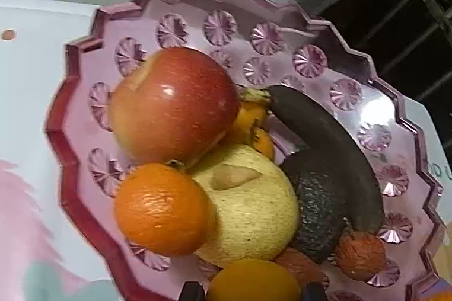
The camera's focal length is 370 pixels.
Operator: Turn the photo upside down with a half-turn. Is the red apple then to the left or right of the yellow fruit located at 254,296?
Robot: right
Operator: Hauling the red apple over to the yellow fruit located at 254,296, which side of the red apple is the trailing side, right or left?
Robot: left
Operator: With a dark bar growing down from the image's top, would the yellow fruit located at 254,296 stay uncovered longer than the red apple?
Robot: yes
